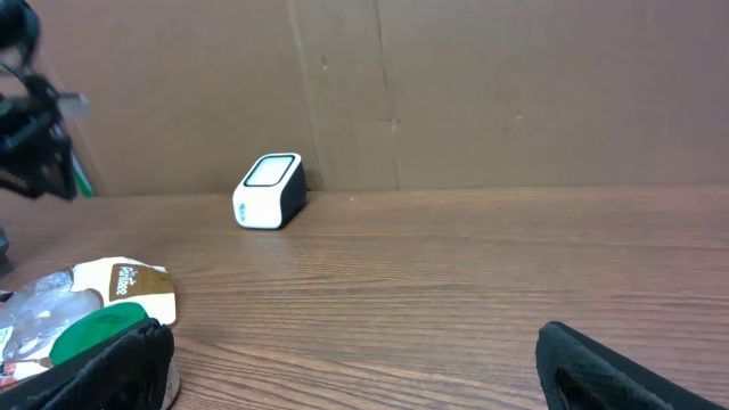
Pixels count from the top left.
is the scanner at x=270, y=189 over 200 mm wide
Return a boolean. False
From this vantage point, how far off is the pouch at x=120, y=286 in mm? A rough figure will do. 408 mm.
